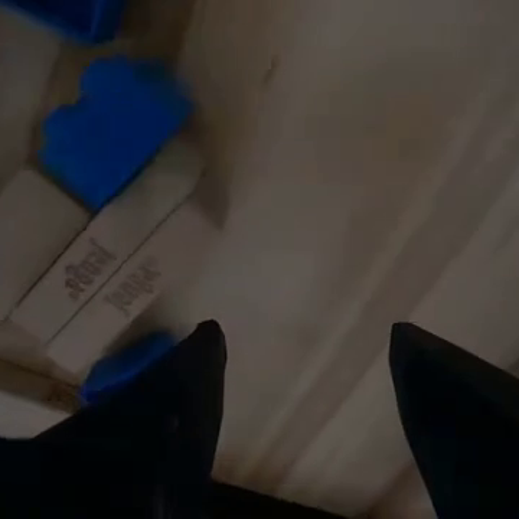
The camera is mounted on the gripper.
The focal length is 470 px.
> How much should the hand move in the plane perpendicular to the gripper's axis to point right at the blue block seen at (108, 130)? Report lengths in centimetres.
5.1cm to the left and 4.7cm up
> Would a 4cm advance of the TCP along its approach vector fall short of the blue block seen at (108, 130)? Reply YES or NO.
NO
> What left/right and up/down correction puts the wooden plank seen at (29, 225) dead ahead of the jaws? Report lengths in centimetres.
8.2cm to the left and 1.9cm up
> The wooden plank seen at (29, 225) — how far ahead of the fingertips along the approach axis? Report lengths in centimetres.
3.5cm
